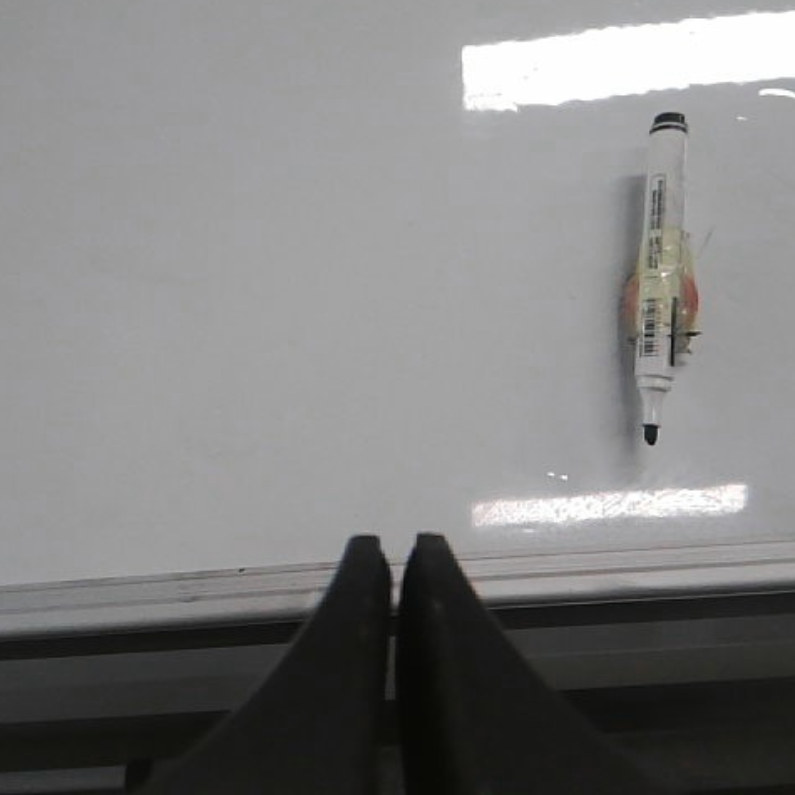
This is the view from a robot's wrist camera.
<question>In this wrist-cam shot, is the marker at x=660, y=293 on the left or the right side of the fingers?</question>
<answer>Right</answer>
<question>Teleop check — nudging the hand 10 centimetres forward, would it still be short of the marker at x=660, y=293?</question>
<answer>Yes</answer>
